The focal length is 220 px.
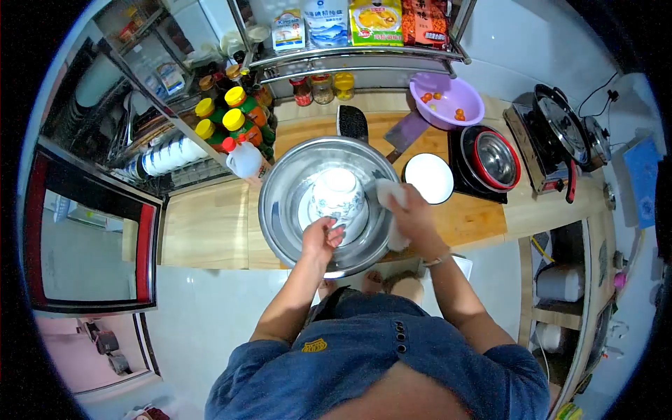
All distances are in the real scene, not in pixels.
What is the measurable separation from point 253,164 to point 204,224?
0.869ft

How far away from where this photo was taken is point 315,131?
637 millimetres

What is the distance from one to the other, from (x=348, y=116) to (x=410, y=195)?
414 millimetres

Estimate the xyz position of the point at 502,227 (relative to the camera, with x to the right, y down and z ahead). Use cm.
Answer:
(50.6, 5.5, 55.6)

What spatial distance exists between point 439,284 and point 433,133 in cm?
50.3

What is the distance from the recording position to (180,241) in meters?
0.542

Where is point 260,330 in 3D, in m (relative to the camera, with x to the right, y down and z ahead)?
(-0.152, 0.213, 0.320)

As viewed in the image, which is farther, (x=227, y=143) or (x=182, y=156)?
(x=182, y=156)

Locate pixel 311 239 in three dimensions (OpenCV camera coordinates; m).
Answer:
(-0.064, 0.053, 0.397)

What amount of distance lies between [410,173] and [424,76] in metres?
0.424

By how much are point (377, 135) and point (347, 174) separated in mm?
203

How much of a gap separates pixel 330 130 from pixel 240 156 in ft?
0.936

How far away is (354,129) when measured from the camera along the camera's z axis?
24.50 inches

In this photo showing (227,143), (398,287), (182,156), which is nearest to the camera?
(227,143)

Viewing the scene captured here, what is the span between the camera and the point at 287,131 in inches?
25.89

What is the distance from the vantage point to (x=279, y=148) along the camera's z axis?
63.3 centimetres

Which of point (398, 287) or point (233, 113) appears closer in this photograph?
point (233, 113)

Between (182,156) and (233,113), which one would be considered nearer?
(233,113)

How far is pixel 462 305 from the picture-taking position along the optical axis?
0.309 meters

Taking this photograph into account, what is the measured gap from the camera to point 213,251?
0.562m

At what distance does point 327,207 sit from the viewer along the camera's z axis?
1.602 ft

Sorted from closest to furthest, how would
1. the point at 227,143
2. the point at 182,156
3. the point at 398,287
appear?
the point at 227,143 < the point at 182,156 < the point at 398,287

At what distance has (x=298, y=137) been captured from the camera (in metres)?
0.633
